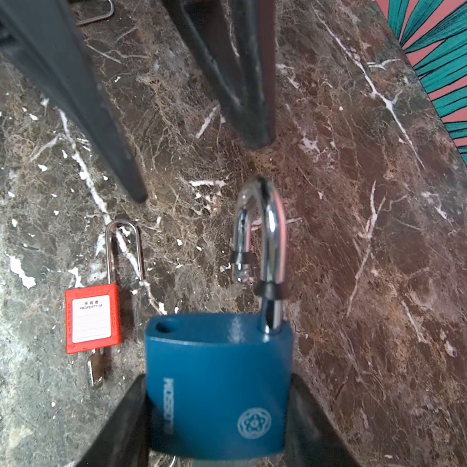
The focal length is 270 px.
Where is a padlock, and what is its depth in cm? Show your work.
Position in the image: (219, 359)
Endpoints: (149, 321), (282, 317)
Apparent size = sqrt((282 - 149)^2 + (321 - 317)^2) = 133 px
Actual size: about 4.0 cm
Distance = focal length * actual size / apparent size = 270 * 4.0 / 133 = 8.1 cm
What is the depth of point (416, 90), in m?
0.419
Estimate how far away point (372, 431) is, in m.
0.253
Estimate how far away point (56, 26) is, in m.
0.057
